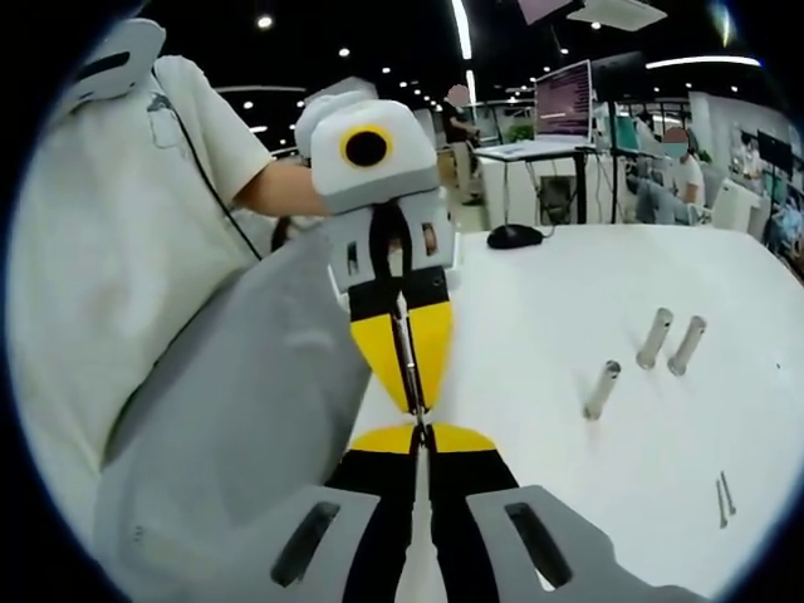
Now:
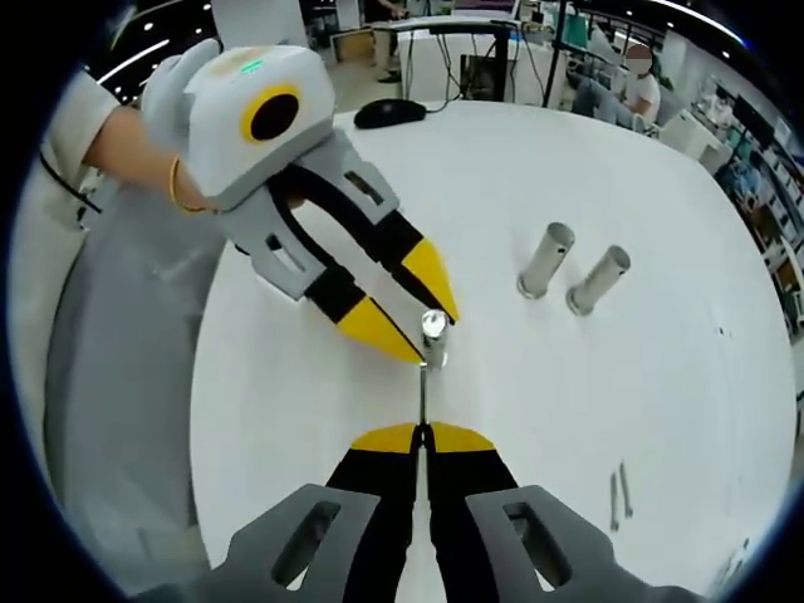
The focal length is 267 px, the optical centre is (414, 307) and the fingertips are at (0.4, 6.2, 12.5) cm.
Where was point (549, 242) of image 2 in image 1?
[659, 320]
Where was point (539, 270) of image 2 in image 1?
[651, 346]
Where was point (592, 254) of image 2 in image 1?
[679, 333]
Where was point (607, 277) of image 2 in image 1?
[692, 341]
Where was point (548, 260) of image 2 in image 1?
[656, 337]
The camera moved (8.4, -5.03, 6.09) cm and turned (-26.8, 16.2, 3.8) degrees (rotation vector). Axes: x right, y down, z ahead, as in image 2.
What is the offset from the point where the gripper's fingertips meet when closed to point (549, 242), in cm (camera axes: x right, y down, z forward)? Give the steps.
In image 1: (659, 320)
Lens distortion: too large to triangulate
Estimated depth ~ 14.2 cm
Right of the camera ~ 8.1 cm
Down from the camera ~ -3.9 cm
Offset = (right, down, depth) - fingertips = (8.1, -3.9, 14.2) - (0.4, 6.2, 12.5) = (7.7, -10.1, 1.7) cm
Between the fingers? no
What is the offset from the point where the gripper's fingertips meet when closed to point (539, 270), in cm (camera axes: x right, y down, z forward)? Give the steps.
In image 1: (651, 346)
Lens distortion: too large to triangulate
Estimated depth ~ 16.5 cm
Right of the camera ~ 8.4 cm
Down from the camera ~ -2.5 cm
Offset = (right, down, depth) - fingertips = (8.4, -2.5, 16.5) - (0.4, 6.2, 12.5) = (8.0, -8.7, 4.0) cm
Between the fingers? no
